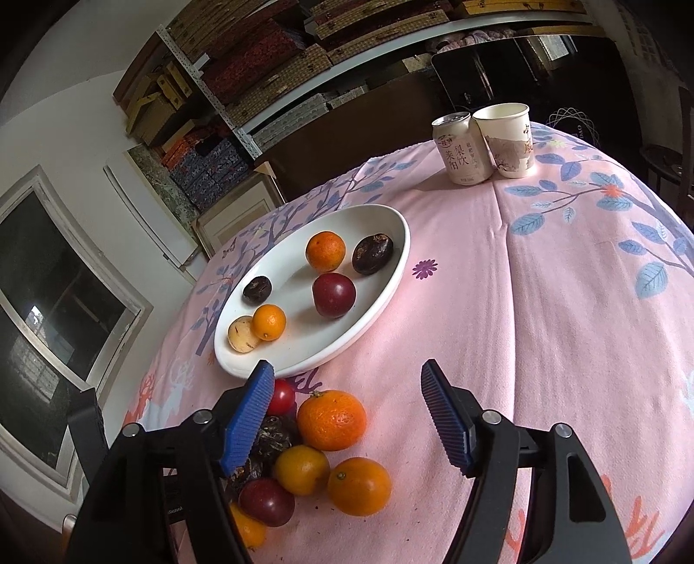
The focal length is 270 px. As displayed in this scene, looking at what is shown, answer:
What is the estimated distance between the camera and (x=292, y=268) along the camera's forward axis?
1.209 ft

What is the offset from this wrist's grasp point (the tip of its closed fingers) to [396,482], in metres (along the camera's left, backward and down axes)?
(-0.028, -0.003, 0.077)

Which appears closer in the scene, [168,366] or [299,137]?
[168,366]

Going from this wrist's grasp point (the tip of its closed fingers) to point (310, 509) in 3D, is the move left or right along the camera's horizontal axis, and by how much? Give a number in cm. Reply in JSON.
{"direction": "left", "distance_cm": 2.8}

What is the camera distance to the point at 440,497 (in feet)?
0.364

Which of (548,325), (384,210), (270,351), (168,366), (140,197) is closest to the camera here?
(548,325)

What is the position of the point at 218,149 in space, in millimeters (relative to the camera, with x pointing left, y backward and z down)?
(710, -1171, -795)

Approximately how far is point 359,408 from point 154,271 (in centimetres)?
150.2

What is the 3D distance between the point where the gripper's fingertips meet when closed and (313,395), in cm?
5.4

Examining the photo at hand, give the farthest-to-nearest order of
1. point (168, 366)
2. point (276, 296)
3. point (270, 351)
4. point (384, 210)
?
point (168, 366), point (276, 296), point (384, 210), point (270, 351)

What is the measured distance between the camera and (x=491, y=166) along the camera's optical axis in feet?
0.922

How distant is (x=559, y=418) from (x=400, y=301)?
16.2 cm

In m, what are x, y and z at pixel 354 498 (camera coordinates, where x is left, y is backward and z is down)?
(-0.003, -0.109, 0.105)

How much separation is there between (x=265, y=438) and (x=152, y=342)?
4.359ft

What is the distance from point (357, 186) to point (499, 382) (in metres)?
0.426

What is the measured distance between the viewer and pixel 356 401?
0.165 meters

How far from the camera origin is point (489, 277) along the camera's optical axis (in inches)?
7.73

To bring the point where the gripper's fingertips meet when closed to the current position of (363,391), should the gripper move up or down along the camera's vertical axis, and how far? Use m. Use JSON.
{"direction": "down", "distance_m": 0.035}

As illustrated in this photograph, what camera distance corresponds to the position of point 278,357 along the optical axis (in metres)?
0.252

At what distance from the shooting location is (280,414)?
0.198 meters

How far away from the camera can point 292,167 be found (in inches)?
44.30

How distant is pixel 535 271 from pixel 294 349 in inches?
8.92

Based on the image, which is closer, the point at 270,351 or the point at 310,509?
the point at 310,509

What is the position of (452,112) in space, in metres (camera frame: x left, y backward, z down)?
(-0.412, -0.818, -0.730)

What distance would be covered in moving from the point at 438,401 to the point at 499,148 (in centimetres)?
29.3

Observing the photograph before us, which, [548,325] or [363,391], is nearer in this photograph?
[548,325]

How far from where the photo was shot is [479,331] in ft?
0.565
